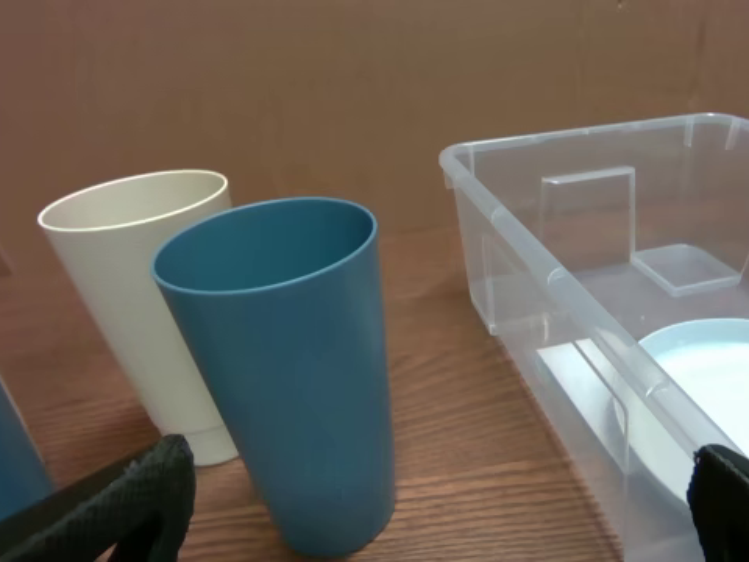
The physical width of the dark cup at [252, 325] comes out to 2.9 inches.
